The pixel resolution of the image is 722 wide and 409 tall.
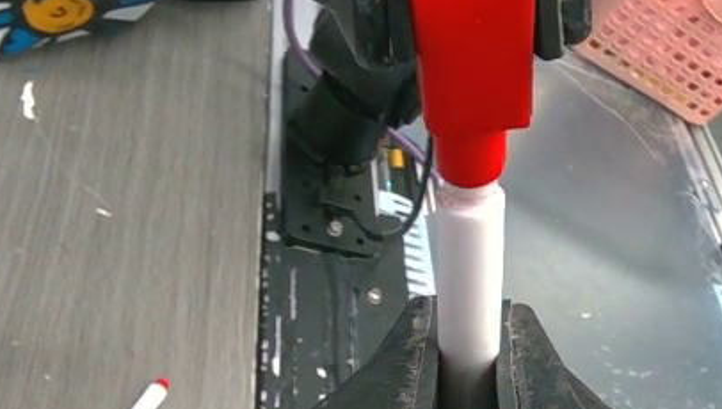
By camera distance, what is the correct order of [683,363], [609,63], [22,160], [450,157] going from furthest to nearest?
[609,63] > [683,363] > [22,160] > [450,157]

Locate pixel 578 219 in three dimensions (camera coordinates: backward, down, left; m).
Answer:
(-0.696, 0.014, -0.203)

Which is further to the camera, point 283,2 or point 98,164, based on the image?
point 283,2

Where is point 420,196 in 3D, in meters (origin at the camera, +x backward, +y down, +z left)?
(-0.602, -0.006, -0.048)

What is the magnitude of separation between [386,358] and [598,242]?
622 millimetres

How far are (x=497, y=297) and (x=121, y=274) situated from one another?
386 mm

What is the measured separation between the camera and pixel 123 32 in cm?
58.5

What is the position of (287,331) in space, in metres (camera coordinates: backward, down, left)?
(-0.483, 0.079, 0.044)

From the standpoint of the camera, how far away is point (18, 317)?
0.420 meters

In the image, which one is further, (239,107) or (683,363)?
(683,363)

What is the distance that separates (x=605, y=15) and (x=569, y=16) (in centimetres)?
83.9

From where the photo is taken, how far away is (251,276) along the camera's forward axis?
0.498m

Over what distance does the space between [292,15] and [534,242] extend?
28.3cm

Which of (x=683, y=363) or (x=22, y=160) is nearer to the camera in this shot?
(x=22, y=160)

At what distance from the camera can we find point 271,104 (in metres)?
0.611

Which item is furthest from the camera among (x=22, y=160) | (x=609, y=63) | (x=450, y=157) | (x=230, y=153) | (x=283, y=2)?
(x=609, y=63)

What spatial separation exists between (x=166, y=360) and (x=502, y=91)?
0.389 meters

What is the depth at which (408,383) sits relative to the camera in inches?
3.87

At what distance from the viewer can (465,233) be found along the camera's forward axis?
0.100 m

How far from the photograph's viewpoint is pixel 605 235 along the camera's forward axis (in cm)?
70.0

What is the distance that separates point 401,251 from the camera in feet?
1.866

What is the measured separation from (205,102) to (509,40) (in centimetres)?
51.7

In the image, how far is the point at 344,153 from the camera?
1.841 feet
